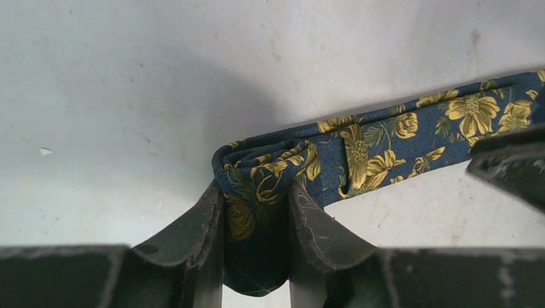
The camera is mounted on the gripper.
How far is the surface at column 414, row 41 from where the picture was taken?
227 millimetres
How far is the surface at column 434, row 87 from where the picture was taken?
246 millimetres
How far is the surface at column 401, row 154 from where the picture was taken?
231 millimetres
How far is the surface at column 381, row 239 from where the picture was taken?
258 millimetres
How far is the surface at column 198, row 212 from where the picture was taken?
100 millimetres
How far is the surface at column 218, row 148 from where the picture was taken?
183 millimetres
